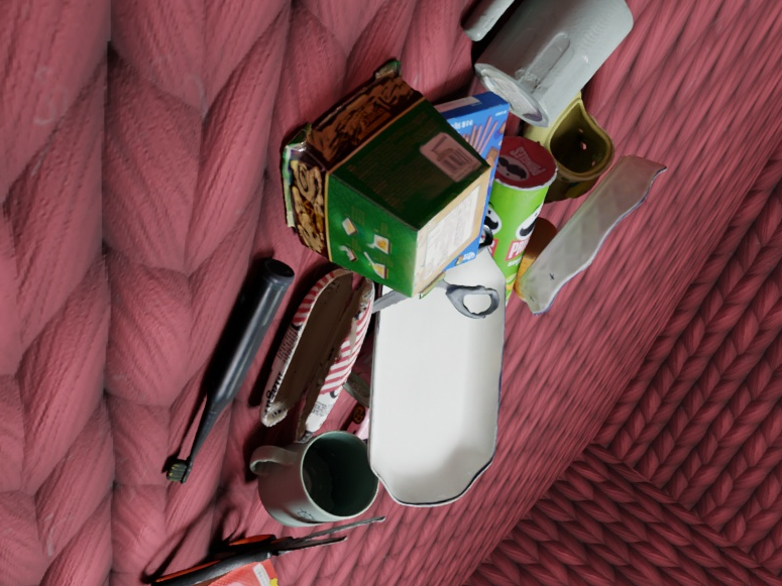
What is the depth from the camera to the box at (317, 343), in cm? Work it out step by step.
Opposite edges: (366, 278), (295, 439)
Actual size across the line of sight ≈ 14.9 cm
Size in pixels = √((366 - 295)² + (439 - 278)²) = 176 px
Focal length ≈ 930 px
Distance from the camera = focal length · actual size / size in pixels = 930 · 14.9 / 176 = 78.7 cm
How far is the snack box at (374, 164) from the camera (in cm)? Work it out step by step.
Opposite edges: (302, 125), (439, 277)
Actual size across the line of sight ≈ 14.3 cm
Size in pixels = √((439 - 302)² + (277 - 125)²) = 205 px
Distance from the camera = focal length · actual size / size in pixels = 930 · 14.3 / 205 = 64.9 cm
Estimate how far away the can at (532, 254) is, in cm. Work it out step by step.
Opposite edges: (550, 221), (513, 292)
Actual size across the line of sight ≈ 10.0 cm
Size in pixels = √((550 - 513)² + (292 - 221)²) = 80 px
Distance from the camera = focal length · actual size / size in pixels = 930 · 10.0 / 80 = 116.2 cm
